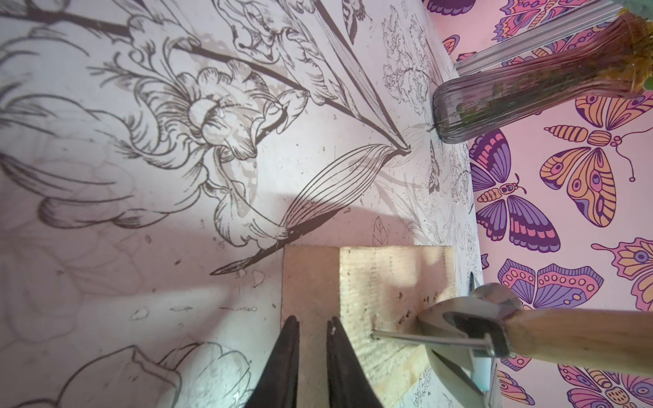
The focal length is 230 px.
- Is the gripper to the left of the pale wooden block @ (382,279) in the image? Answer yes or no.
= Yes
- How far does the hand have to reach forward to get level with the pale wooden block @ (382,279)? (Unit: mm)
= 34
